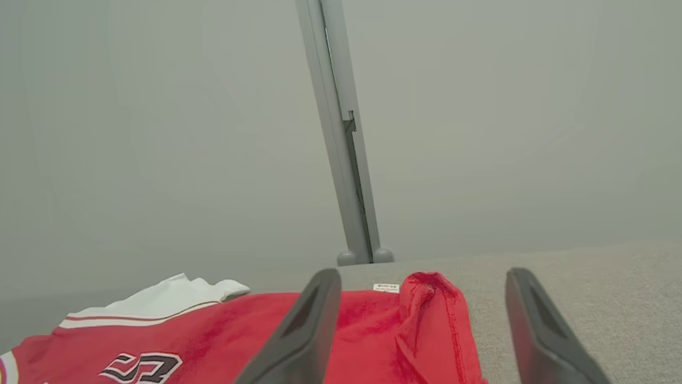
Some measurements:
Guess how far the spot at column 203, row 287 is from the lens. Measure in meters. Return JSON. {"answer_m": 0.470}
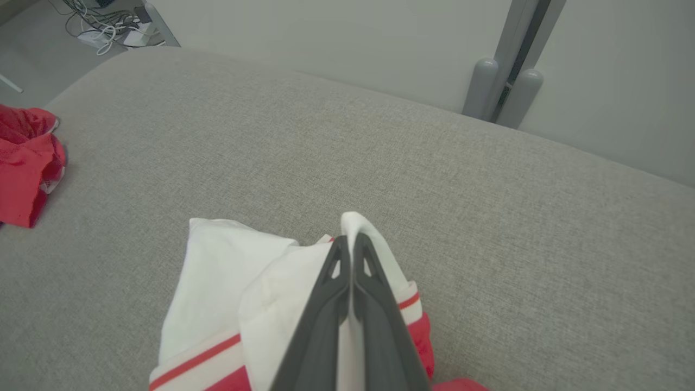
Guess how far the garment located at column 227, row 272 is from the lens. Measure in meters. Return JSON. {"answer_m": 0.145}
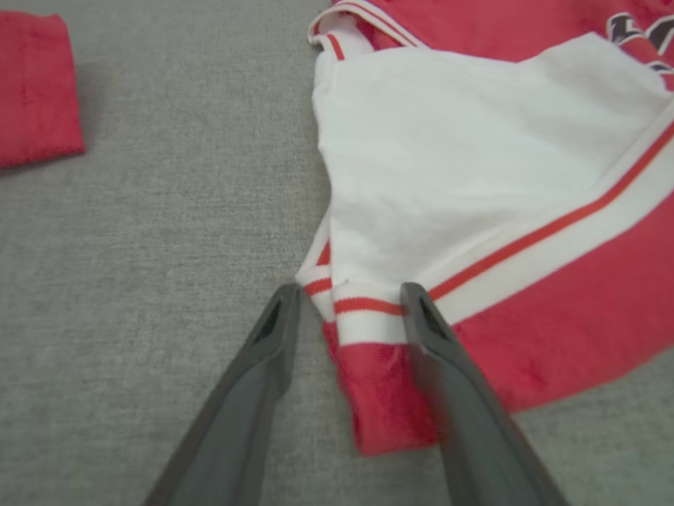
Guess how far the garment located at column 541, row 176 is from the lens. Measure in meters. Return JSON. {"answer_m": 0.113}
